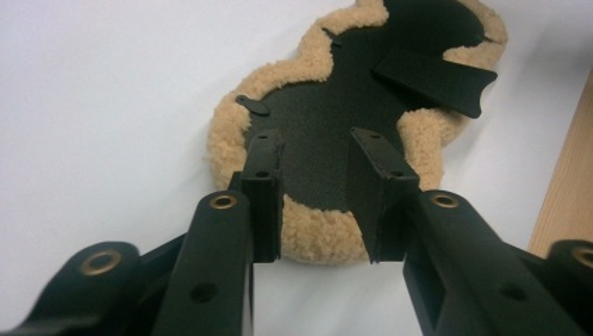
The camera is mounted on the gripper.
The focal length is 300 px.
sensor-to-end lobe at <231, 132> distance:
6.4 inches.
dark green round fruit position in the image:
No dark green round fruit visible.
